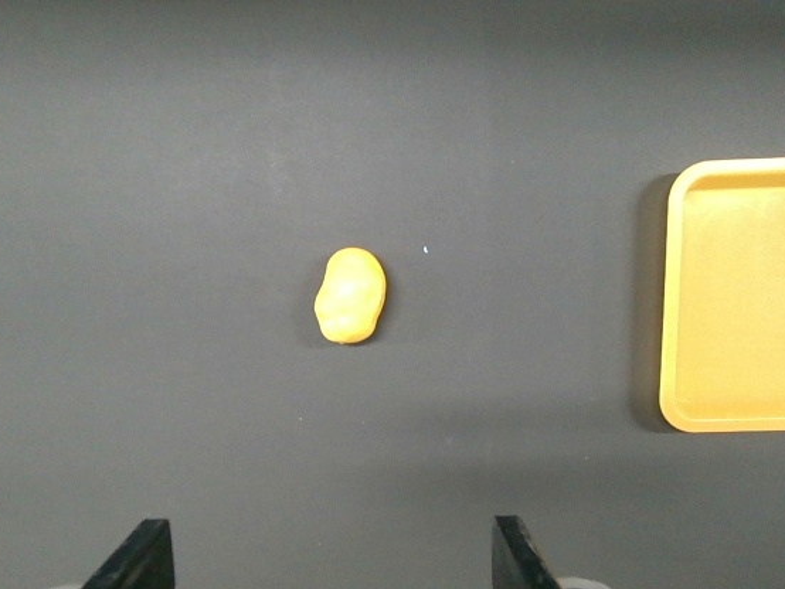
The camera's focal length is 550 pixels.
Input: Should a centred tool travel away from or towards the right side of the frame to grab the tray at pixel (740, 286)?
Output: towards
Input: Is the tray at pixel (740, 286)'s pixel x-coordinate greater than half the image width?
Output: yes
